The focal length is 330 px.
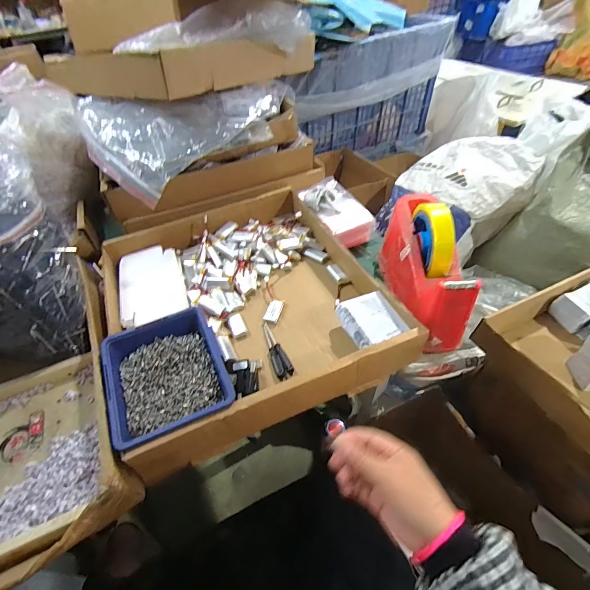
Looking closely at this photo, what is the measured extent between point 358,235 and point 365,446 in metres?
0.339

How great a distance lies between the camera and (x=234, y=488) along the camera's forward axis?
1.005 m

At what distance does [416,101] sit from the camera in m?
1.543

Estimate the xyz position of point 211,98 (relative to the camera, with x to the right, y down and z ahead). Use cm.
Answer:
(-14.0, -32.5, 56.5)

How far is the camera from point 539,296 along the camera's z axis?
0.608 m

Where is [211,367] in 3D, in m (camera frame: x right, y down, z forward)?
(-0.095, 0.083, 0.368)

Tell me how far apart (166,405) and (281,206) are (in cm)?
41.1

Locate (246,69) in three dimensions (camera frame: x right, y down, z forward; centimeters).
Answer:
(-8.4, -38.2, 58.8)

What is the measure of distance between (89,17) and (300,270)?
687mm

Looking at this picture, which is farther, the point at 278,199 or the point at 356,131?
the point at 356,131

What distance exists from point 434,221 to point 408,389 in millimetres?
547

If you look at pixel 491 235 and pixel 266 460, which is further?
pixel 491 235

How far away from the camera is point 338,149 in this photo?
150.0cm

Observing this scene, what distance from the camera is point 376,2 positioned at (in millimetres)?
1295

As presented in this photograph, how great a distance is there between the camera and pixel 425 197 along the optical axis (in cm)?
48.0

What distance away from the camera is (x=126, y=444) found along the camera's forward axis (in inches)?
11.74

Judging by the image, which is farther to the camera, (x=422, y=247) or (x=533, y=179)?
(x=533, y=179)

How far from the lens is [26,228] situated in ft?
1.179

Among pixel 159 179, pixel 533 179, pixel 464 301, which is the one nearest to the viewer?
pixel 464 301

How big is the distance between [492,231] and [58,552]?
135.2 cm

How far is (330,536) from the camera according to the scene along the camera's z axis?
461mm

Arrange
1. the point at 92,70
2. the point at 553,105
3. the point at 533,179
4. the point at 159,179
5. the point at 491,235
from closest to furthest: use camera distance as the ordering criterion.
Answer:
the point at 159,179 < the point at 92,70 < the point at 533,179 < the point at 491,235 < the point at 553,105

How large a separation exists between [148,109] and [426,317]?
520 millimetres
